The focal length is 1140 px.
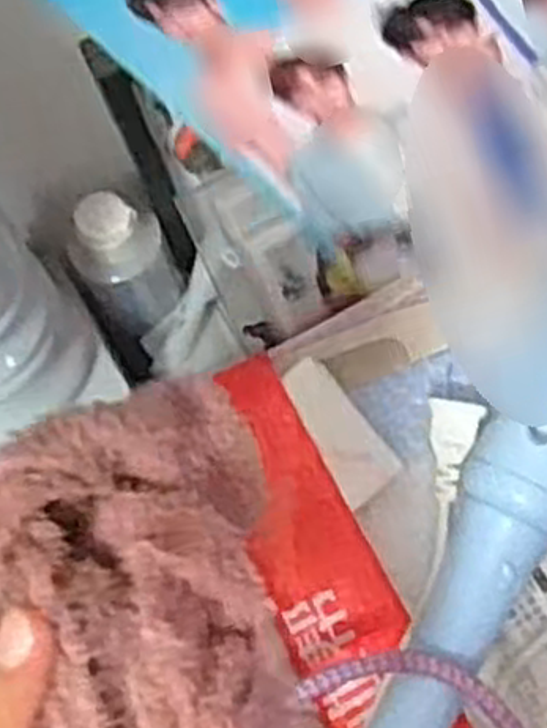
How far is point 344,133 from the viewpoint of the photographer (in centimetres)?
42.9

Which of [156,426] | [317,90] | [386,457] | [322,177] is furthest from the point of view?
[386,457]

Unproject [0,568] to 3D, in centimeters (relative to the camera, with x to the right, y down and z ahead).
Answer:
(-6.5, 4.8, 28.9)

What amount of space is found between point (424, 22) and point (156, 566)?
206 mm

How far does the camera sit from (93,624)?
0.29 m

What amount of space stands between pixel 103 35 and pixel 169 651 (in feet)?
0.71

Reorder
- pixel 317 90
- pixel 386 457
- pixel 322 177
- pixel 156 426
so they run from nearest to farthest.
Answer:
pixel 156 426 < pixel 317 90 < pixel 322 177 < pixel 386 457

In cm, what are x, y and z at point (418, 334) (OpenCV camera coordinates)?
(6.9, -1.4, 53.5)

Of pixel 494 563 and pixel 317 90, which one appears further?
pixel 494 563

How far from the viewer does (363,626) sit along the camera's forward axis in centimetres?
51.1

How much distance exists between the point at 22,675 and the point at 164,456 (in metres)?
0.07

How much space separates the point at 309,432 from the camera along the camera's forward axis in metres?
0.52

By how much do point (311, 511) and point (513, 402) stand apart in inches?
4.11

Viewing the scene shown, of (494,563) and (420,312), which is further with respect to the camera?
(420,312)

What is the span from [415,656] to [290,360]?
0.493 feet

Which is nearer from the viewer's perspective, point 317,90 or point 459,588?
point 317,90

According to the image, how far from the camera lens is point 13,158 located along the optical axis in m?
0.52

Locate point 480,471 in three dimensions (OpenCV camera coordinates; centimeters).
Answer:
(8.9, 4.6, 48.7)

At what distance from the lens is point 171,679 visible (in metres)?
0.28

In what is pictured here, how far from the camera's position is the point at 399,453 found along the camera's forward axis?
20.75 inches

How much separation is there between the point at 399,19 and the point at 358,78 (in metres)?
0.03

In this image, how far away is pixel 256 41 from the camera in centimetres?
38.7

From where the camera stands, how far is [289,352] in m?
0.55
